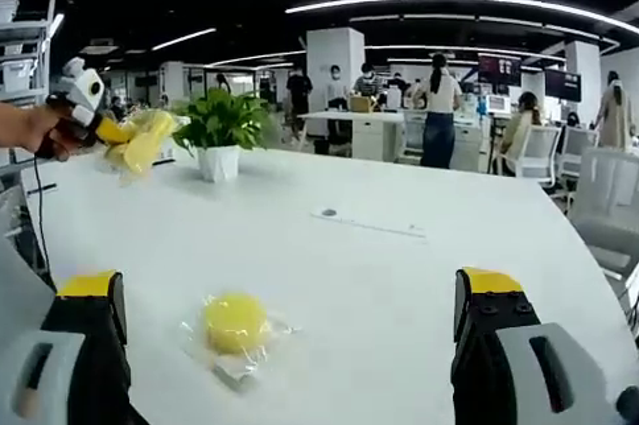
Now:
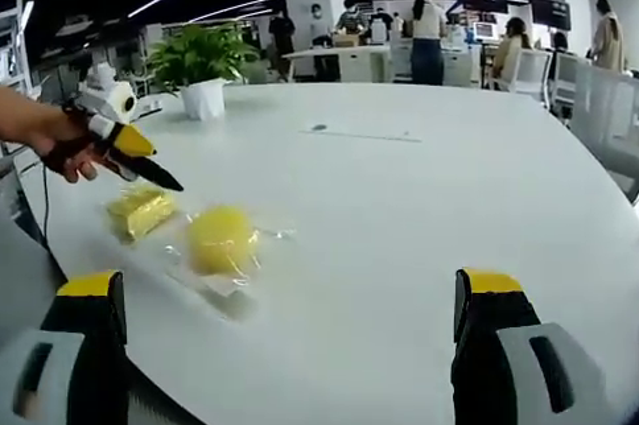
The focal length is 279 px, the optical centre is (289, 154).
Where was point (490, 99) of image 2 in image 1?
[496, 187]
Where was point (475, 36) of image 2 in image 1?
[488, 108]
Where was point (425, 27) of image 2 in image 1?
[440, 101]
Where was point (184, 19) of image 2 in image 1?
[205, 61]
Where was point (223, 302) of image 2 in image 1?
[234, 383]
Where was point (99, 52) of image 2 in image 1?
[119, 77]
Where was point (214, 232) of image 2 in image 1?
[228, 320]
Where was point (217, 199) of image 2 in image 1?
[229, 280]
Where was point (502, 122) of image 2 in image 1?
[505, 215]
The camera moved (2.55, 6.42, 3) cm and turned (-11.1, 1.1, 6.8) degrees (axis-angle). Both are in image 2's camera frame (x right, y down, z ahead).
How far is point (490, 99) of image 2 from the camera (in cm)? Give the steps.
In image 1: (496, 187)
Lens distortion: too large to triangulate
Depth ~ 73.3 cm
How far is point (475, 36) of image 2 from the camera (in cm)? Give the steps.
In image 1: (488, 108)
Lens distortion: too large to triangulate
Depth ~ 235.9 cm
